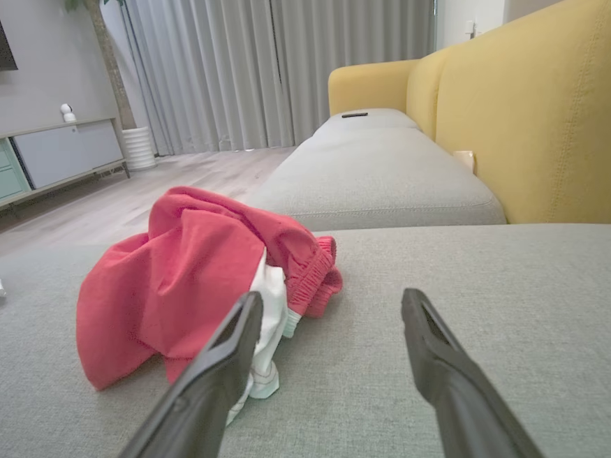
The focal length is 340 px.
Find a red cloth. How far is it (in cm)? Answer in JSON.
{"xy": [167, 281], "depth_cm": 20.9}
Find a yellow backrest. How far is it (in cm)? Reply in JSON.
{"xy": [601, 96], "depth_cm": 48.5}
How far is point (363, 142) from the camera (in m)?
1.127
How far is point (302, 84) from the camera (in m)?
3.491
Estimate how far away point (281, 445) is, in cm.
19.3
